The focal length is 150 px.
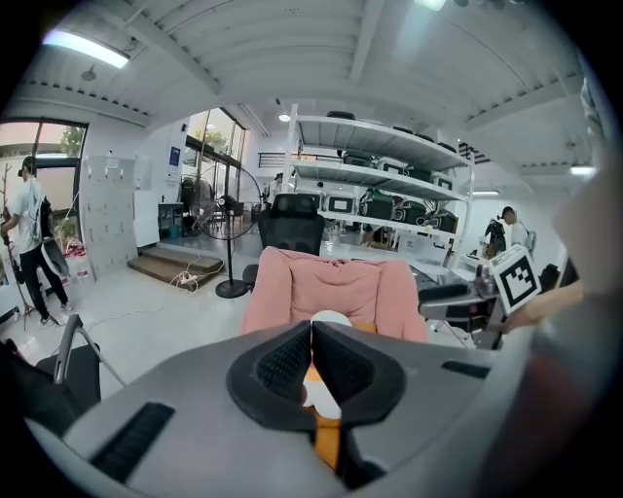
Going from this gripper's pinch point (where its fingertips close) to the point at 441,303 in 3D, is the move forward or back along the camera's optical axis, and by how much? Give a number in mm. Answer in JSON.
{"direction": "forward", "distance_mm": 58}

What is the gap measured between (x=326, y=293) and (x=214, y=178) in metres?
5.61

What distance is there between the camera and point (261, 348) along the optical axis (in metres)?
0.07

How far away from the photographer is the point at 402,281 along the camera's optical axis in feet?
1.80

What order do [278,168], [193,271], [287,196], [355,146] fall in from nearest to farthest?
[287,196]
[355,146]
[193,271]
[278,168]

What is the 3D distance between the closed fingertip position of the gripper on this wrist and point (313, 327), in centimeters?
1.3

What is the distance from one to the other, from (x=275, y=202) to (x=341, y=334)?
1.07 m

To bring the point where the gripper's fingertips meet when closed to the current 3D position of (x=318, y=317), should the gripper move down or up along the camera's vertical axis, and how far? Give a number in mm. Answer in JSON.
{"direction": "down", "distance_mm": 195}

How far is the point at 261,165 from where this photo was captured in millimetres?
6694

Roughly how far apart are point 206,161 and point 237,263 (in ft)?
14.15

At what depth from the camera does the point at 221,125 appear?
398.1 cm

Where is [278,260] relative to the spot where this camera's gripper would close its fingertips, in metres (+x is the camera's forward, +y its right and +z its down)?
(0.465, -0.133, -0.004)

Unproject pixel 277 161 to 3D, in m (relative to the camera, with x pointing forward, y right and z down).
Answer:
(6.584, -1.597, -4.245)

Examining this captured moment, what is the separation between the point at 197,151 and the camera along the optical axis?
3.40 metres

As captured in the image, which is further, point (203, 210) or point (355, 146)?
point (203, 210)

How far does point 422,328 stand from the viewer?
42.4cm

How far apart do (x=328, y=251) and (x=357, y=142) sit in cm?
128.1

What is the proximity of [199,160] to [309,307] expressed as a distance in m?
5.53

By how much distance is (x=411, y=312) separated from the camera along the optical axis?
0.47 meters

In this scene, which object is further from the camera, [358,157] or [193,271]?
[193,271]

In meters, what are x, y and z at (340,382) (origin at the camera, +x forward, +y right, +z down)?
(0.073, 0.019, 0.087)

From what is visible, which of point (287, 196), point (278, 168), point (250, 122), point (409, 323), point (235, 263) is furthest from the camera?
point (278, 168)

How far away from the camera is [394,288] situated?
0.55m

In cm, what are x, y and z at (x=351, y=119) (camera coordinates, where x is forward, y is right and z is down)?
(118.2, 42.2, -130.8)

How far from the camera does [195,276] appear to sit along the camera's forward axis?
1.63 metres

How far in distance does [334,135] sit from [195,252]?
271.8 centimetres
